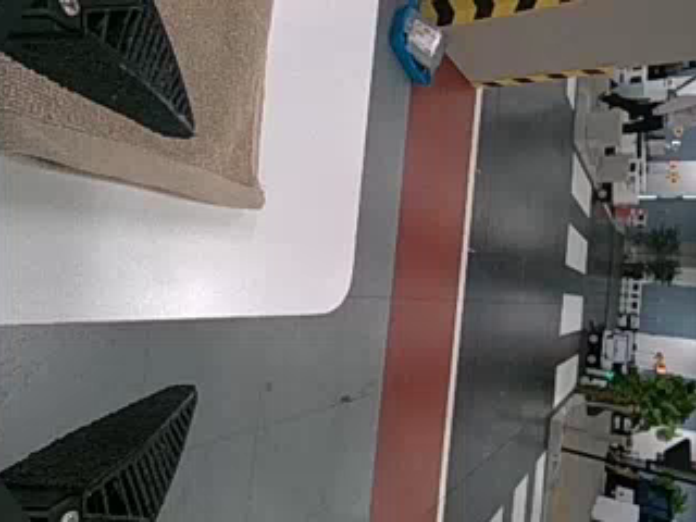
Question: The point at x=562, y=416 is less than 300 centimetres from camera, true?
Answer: No.

